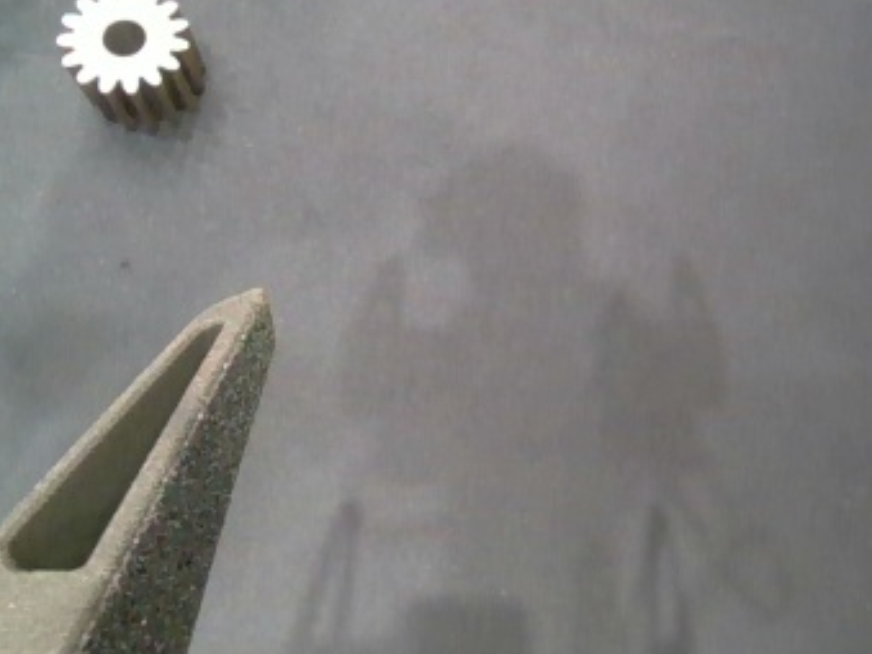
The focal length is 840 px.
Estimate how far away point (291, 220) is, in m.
0.294
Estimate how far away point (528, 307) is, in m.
0.295
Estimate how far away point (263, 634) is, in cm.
26.0
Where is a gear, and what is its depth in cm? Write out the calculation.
Location: (132, 60)
Edge pixels: (81, 85), (186, 25)
Span in the image = sqrt((186 - 81)^2 + (85 - 25)^2) = 121 px
Actual span: about 4.0 cm
Distance = focal length * actual span / span in the image = 840 * 4.0 / 121 = 27.8 cm
